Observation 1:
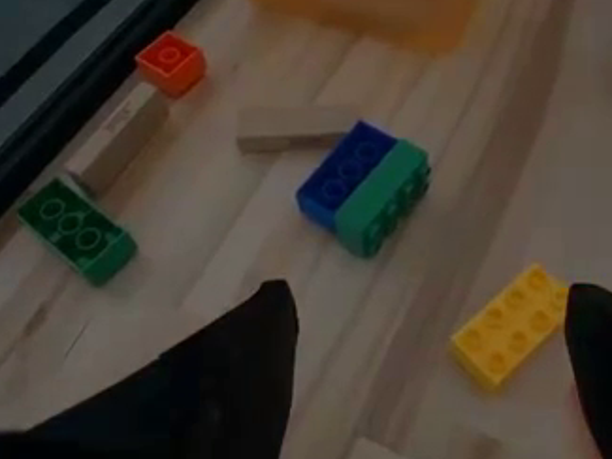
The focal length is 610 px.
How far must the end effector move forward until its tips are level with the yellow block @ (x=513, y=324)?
Approx. 0.171 meters.

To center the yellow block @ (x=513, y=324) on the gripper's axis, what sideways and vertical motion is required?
0.053 meters right and 0.102 meters down.

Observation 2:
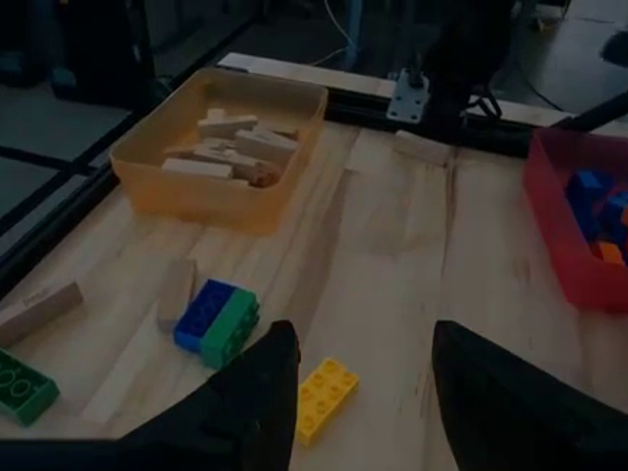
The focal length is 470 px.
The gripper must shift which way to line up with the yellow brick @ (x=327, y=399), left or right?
Hmm, left.

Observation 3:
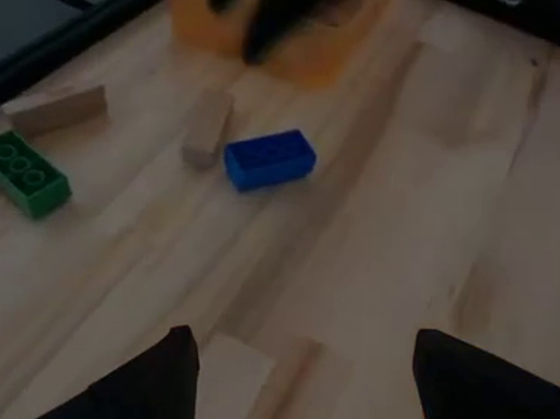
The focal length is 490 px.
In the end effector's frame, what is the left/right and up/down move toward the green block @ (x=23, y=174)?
Jog 0.177 meters left and 0.005 meters up.

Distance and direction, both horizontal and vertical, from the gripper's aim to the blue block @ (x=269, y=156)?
Move 0.011 meters left and 0.012 meters up to align with the blue block @ (x=269, y=156).

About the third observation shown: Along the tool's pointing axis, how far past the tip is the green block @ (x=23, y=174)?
Approx. 0.233 meters.

